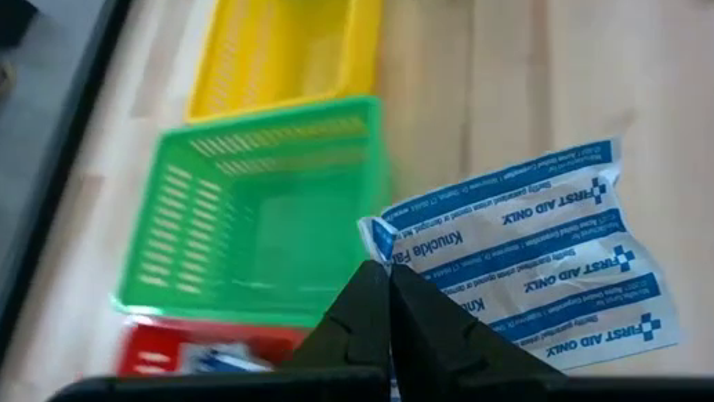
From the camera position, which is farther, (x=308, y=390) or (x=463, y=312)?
(x=463, y=312)

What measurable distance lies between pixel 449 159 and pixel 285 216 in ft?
0.357

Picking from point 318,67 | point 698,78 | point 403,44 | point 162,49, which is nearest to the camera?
point 698,78

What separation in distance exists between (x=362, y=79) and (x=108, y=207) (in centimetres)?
24.6

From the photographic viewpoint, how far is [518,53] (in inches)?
10.24

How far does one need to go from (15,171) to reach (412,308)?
2.611m

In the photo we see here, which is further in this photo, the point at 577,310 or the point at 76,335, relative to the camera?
the point at 76,335

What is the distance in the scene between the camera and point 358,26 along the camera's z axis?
253 millimetres

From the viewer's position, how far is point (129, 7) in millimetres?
465

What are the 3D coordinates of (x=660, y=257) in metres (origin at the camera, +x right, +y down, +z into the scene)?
(0.133, 0.025, 0.195)

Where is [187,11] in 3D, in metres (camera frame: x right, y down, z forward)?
(-0.161, -0.179, 0.421)

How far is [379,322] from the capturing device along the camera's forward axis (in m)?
0.074

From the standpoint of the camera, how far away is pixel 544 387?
0.125 ft

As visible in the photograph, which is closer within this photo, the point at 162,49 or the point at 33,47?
the point at 162,49

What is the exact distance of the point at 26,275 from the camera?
0.370 m

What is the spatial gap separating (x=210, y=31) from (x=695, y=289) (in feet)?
0.989

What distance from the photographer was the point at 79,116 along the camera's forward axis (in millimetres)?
416

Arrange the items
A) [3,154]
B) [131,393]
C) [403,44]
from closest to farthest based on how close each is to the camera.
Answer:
1. [131,393]
2. [403,44]
3. [3,154]

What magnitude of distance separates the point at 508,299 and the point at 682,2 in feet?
0.726

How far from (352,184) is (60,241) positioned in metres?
0.277

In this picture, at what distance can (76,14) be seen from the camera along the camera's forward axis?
2399 millimetres

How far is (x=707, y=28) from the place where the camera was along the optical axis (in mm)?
222

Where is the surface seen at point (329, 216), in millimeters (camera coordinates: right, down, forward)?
(-17, 9, 274)
